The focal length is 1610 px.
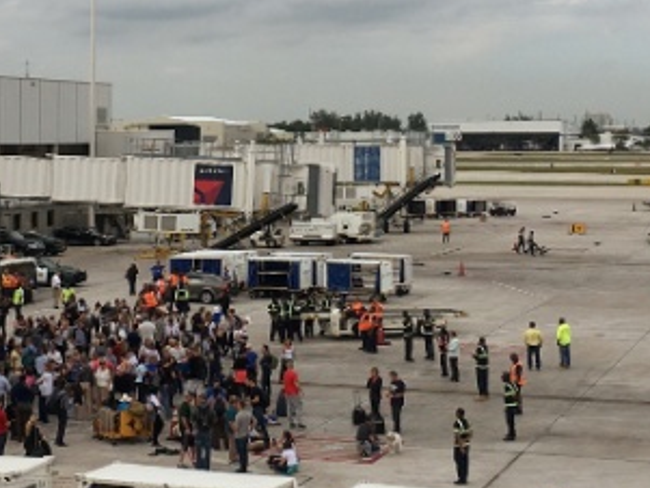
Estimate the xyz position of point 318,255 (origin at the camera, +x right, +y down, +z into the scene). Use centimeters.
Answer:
(-22, 40, 5386)

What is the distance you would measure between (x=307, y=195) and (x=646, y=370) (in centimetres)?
3694

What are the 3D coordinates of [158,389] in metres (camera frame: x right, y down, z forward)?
(-3.18, 2.79, 30.68)

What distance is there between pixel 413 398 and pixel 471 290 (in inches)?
900

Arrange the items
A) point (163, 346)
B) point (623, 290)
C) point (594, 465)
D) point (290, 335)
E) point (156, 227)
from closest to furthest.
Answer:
point (594, 465) < point (163, 346) < point (290, 335) < point (623, 290) < point (156, 227)

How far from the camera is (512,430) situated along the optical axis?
28.5m

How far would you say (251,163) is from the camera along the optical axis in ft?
226

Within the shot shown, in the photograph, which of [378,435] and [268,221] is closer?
[378,435]

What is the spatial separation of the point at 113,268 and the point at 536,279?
53.5 ft

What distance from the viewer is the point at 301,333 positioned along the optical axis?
4228 centimetres

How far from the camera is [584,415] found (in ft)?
102

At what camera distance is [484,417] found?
30.9 meters

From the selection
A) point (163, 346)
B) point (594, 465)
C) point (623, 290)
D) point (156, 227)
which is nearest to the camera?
point (594, 465)

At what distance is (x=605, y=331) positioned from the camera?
4470 cm

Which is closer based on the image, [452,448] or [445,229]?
[452,448]

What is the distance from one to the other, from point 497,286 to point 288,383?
2863 cm

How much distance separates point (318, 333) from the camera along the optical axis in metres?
42.9

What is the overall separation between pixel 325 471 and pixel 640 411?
8762mm

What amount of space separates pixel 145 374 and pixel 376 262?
2211cm

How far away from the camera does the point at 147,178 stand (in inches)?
2766

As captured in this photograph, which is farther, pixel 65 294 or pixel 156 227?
pixel 156 227

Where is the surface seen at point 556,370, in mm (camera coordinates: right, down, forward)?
(5294, 2901, 37324)

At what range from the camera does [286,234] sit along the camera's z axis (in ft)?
252
